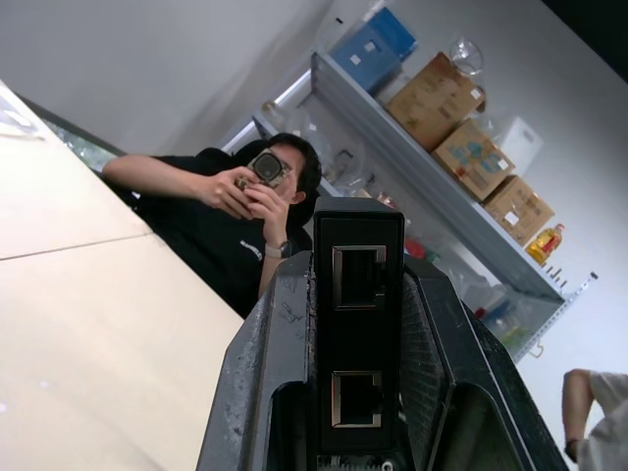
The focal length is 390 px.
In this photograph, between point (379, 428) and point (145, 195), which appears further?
point (145, 195)

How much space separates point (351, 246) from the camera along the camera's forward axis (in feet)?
0.28

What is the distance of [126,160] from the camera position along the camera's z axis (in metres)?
0.84

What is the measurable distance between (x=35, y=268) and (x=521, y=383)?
374 millimetres

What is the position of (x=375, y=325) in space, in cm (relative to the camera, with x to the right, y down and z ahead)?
(1.4, 1.9, 8.5)

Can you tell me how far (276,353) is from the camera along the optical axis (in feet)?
0.20

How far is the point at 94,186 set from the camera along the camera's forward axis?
1.881 ft

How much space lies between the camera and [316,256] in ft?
0.28

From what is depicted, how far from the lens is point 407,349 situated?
0.08 meters

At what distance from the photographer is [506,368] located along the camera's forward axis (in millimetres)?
62

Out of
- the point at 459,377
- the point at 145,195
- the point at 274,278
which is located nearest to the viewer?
the point at 459,377

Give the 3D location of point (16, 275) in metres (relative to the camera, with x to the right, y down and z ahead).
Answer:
(-0.232, 0.030, 0.299)

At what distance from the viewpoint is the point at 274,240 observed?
32.31 inches

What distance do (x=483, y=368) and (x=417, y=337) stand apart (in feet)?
0.04

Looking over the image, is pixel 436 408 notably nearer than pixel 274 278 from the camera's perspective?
Yes

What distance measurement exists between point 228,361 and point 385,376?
0.04 meters

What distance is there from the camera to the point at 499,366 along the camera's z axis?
62 millimetres

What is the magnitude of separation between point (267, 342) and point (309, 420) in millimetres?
14

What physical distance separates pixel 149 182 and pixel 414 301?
850 millimetres

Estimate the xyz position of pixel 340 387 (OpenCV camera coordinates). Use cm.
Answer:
(0.6, 3.4, 8.7)

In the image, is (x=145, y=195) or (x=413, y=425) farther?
(x=145, y=195)

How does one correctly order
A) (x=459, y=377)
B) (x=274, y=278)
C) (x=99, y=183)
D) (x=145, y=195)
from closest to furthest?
(x=459, y=377) → (x=274, y=278) → (x=99, y=183) → (x=145, y=195)
